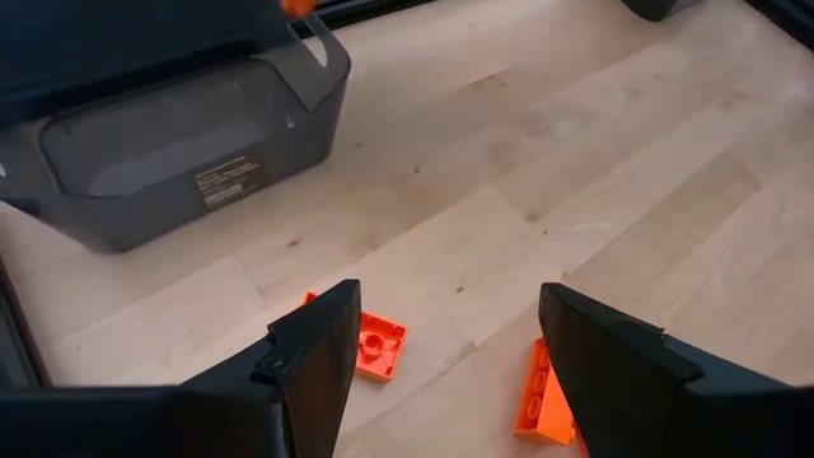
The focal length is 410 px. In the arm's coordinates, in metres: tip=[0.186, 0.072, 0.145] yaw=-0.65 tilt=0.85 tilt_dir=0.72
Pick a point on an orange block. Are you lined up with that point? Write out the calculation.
Orange block: pixel (543, 421)
Going straight down, the gripper lands at: (370, 384)
Gap right in the image ≈ 0.095 m
Gap up in the image ≈ -0.021 m
Image right, in the arm's axes = (cos(yaw), sin(yaw)) = (cos(-0.65), sin(-0.65)) = (0.796, -0.605)
Image up, in the arm's axes = (-sin(yaw), cos(yaw)) = (0.605, 0.796)
Move = gap right · image right + gap up · image up = 0.095 · (0.796, -0.605) + (-0.021) · (0.605, 0.796) = (0.063, -0.074) m
Goal = tip + move = (0.186, 0.072) + (0.063, -0.074) = (0.249, -0.002) m
Length of the move = √(0.063² + (-0.074)²) = 0.097 m
Lined up (within 0.02 m)? 0.097 ≥ 0.02, so no
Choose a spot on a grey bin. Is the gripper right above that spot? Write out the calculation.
Grey bin: pixel (120, 167)
Going straight down, the gripper lands at: (370, 384)
Gap right in the image ≈ -0.183 m
Gap up in the image ≈ 0.140 m
Image right, in the arm's axes = (cos(yaw), sin(yaw)) = (cos(-0.65), sin(-0.65)) = (0.796, -0.605)
Image up, in the arm's axes = (-sin(yaw), cos(yaw)) = (0.605, 0.796)
Move = gap right · image right + gap up · image up = -0.183 · (0.796, -0.605) + 0.140 · (0.605, 0.796) = (-0.061, 0.222) m
Goal = tip + move = (0.186, 0.072) + (-0.061, 0.222) = (0.125, 0.294) m
Length of the move = √((-0.061)² + 0.222²) = 0.230 m
Lined up (within 0.02 m)? 0.230 ≥ 0.02, so no
